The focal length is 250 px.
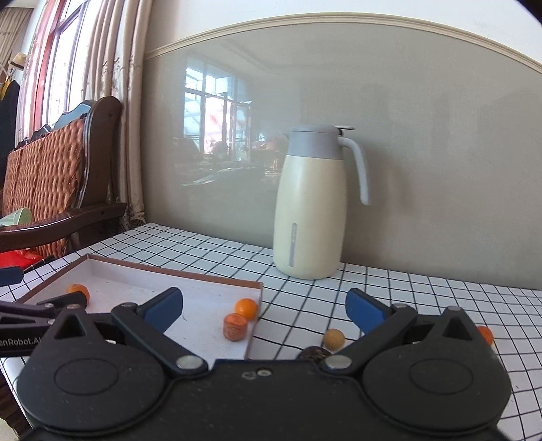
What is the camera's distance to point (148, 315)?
9.0 centimetres

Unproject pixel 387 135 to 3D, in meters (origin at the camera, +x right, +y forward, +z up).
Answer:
(0.255, 0.459, 0.197)

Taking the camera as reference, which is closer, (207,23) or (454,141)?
(454,141)

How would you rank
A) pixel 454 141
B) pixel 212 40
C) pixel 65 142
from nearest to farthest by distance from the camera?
pixel 454 141, pixel 212 40, pixel 65 142

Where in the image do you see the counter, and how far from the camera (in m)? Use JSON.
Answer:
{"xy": [407, 292], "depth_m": 0.411}

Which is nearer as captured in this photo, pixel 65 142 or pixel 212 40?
pixel 212 40

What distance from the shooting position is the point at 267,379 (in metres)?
0.05

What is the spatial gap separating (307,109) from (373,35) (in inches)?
9.67

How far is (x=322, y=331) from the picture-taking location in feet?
1.06

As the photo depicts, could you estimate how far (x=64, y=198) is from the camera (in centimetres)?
59.6

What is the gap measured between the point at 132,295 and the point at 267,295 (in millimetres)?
223

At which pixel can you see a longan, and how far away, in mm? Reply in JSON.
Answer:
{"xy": [334, 338], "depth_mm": 281}

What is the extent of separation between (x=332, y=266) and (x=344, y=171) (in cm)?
17.5

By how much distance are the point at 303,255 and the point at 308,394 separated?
0.40m

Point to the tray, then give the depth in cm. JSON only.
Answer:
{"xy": [175, 274], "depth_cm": 37.1}

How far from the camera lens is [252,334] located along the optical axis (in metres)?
0.31

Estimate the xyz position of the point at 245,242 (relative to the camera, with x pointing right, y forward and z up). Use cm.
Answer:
(-5.3, 65.8, -3.1)

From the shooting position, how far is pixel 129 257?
0.50m

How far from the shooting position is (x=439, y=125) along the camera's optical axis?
0.40m

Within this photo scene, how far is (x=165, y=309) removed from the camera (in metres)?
0.10
